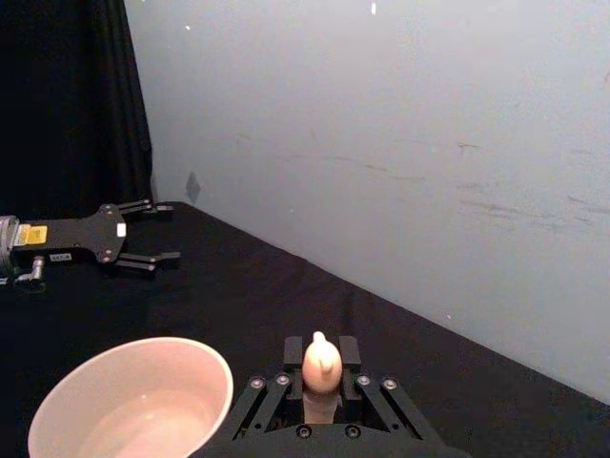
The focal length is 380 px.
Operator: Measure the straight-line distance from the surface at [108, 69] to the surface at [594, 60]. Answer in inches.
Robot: 36.3
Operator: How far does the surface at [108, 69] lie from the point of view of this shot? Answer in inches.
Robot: 34.1
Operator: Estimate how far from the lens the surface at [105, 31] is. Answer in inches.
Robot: 33.4
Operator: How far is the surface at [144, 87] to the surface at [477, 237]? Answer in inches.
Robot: 33.0
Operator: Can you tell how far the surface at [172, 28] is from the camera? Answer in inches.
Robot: 29.2
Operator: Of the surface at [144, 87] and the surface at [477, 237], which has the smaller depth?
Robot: surface at [477, 237]
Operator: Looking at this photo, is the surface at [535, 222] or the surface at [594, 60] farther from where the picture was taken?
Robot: surface at [535, 222]
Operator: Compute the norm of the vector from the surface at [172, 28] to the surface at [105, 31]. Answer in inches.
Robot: 8.8
